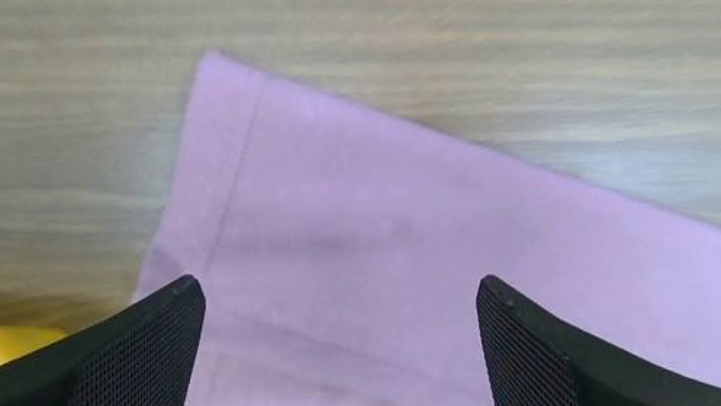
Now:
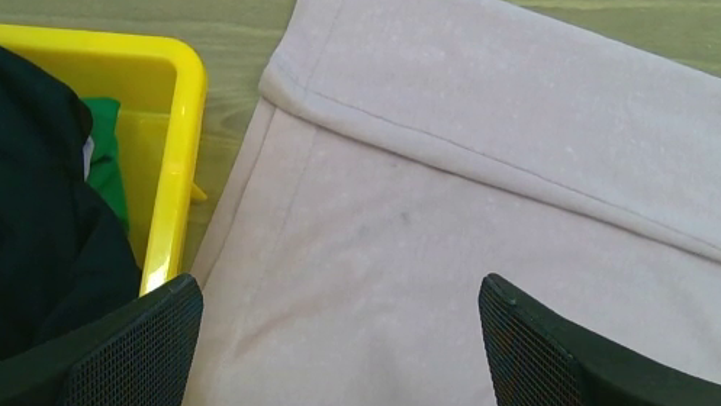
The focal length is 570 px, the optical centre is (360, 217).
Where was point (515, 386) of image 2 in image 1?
on the gripper
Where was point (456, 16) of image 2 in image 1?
[409, 171]
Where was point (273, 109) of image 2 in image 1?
hidden
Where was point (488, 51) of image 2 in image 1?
[454, 224]
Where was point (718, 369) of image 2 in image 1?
out of view
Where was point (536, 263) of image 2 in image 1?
out of view
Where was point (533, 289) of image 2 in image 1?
out of view
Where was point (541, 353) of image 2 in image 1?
on the gripper
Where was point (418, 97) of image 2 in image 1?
[354, 299]
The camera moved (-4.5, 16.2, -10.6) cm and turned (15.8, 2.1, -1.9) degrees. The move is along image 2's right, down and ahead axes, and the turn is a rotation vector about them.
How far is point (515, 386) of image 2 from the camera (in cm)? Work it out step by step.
Match in image 1: it moves with the camera, so can't triangulate
Depth ≈ 11.9 cm
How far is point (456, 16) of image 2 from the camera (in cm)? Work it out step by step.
Match in image 1: (409, 171)
Lens distortion: small
Corrected for the turn = (409, 171) rotated by (-15.8, -2.1, 1.9) degrees = (387, 331)
Disparity in y = 331 - 16 = 315 px
Pixels from centre = 331 - 217 = 114 px
Depth = (focal length × move down - pixels from centre × move ahead) / disparity = (570 × 16.2 - 114 × (-10.6)) / 315 = (9234 - (-1208.4)) / 315 = 10442.4 / 315 = 33.2 cm
